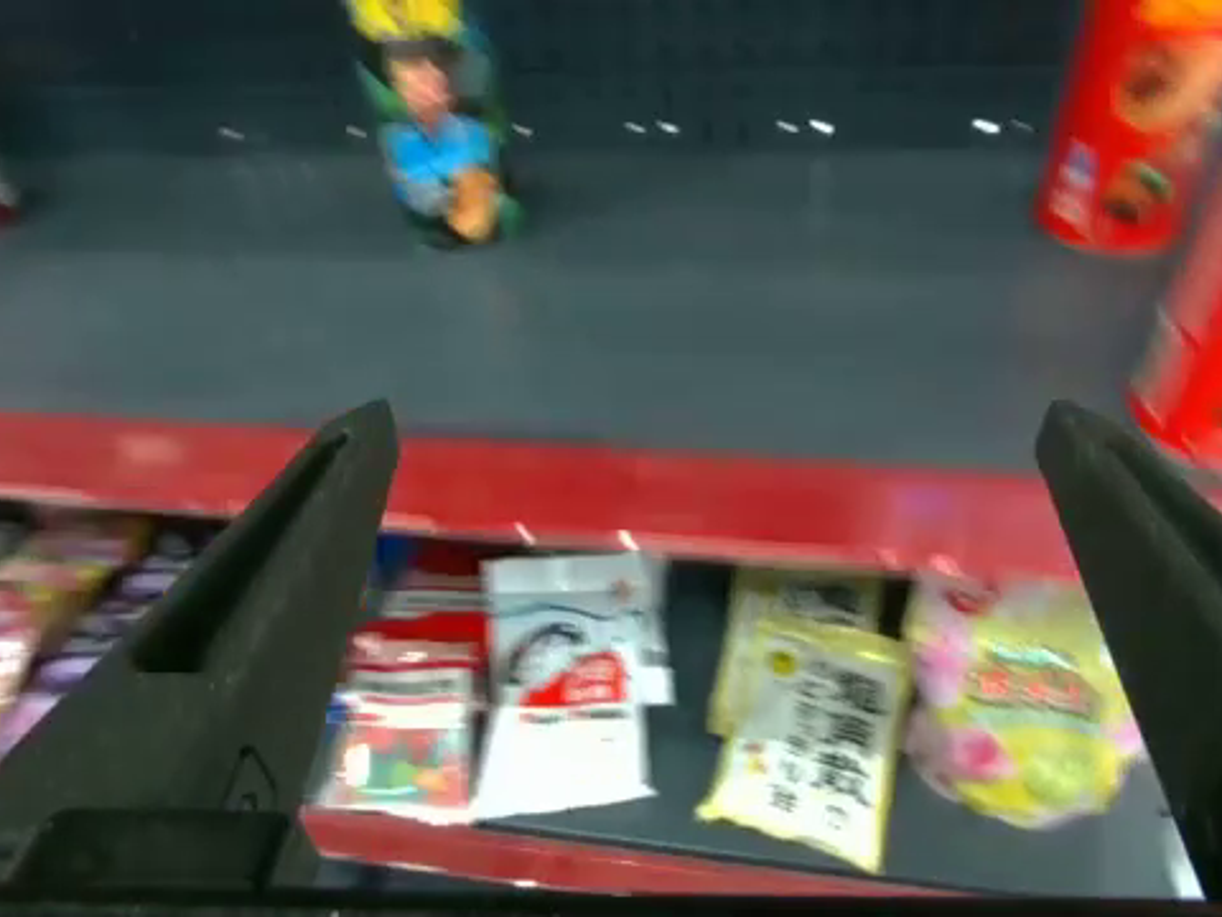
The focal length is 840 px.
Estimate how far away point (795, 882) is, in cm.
60.0
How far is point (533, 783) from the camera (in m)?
0.649
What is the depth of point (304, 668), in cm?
9.3
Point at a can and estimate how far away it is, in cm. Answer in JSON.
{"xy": [1157, 64], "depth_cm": 35.3}
